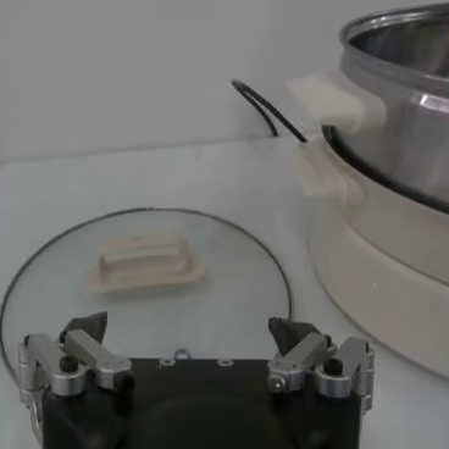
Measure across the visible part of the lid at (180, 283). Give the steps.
Real size ≈ 27.7 cm
Edges: (8, 290), (286, 280)
Size in the image = √((286 - 8)² + (290 - 280)²) = 278 px
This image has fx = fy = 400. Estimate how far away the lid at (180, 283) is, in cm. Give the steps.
Distance from the camera = focal length · real size / size in the image = 400 · 27.7 / 278 = 39.9 cm
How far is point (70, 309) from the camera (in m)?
0.38
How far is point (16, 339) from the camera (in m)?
0.35
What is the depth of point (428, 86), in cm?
22.3
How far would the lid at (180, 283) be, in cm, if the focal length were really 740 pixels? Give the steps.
Distance from the camera = focal length · real size / size in the image = 740 · 27.7 / 278 = 73.7 cm
